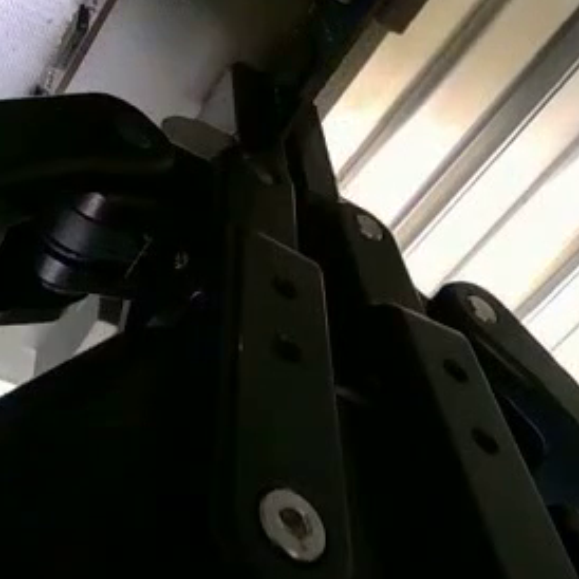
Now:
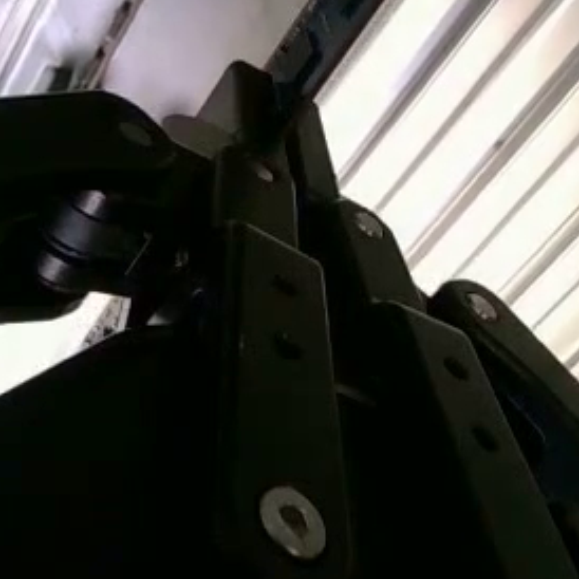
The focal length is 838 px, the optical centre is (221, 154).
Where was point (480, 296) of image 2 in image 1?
on the gripper
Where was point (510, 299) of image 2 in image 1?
hidden
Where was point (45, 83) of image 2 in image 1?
out of view
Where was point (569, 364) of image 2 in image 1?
out of view
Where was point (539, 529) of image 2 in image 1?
on the gripper
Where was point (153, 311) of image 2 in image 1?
on the gripper
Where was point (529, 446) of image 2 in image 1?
on the gripper
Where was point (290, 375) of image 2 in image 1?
on the gripper
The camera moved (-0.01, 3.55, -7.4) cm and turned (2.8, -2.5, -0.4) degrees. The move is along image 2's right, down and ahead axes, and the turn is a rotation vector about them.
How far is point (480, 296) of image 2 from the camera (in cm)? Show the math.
In image 1: it moves with the camera, so can't triangulate
Depth by eye ≈ 11.9 cm
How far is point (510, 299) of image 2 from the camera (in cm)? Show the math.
In image 1: hidden, so can't triangulate
Depth by eye ≈ 29.3 cm
